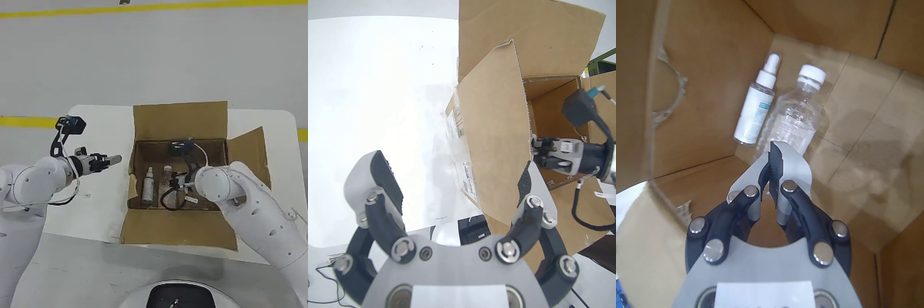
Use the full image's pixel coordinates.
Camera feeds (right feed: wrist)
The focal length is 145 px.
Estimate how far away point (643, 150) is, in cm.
15.1
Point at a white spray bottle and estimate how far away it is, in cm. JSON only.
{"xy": [757, 104], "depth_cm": 21.0}
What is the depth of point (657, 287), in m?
0.127
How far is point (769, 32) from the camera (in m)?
0.193
